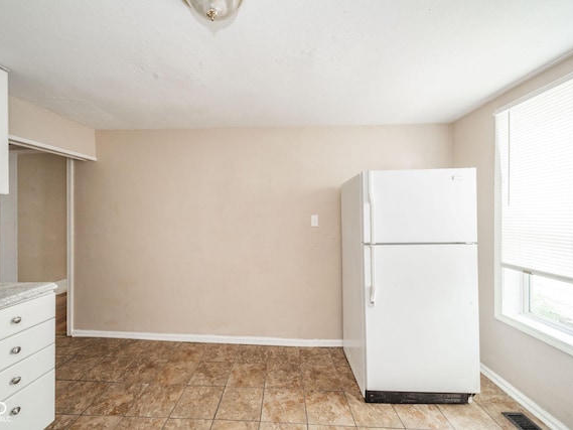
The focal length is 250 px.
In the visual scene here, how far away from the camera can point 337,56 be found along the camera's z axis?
146 centimetres

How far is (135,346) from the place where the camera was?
2527 millimetres

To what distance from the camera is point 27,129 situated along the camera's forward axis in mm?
2041

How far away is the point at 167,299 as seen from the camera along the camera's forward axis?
2670 millimetres

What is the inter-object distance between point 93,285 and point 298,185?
2.52m

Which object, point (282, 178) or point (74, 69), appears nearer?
point (74, 69)

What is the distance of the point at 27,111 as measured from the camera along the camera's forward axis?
6.69 ft

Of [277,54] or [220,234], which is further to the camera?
[220,234]

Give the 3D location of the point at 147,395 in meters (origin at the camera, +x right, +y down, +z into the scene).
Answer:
(-1.04, 1.35, 1.85)

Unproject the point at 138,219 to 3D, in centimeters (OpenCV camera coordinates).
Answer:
(-162, 4, 269)

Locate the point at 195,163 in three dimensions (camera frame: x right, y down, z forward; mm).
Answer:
(-978, -557, 2659)

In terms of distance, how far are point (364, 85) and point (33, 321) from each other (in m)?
2.57

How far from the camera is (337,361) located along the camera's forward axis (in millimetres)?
2302

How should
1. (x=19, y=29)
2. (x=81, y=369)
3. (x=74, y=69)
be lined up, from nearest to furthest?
(x=19, y=29)
(x=74, y=69)
(x=81, y=369)

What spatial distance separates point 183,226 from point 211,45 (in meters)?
1.82

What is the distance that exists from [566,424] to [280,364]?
6.25 feet

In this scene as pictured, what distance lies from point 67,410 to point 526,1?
350cm

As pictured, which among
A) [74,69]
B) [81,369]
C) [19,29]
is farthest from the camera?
[81,369]

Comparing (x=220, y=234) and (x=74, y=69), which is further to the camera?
(x=220, y=234)

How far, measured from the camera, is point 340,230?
2559mm

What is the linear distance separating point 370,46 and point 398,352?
197 cm

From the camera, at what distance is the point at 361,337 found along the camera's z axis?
6.10ft

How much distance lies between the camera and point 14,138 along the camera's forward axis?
6.30ft
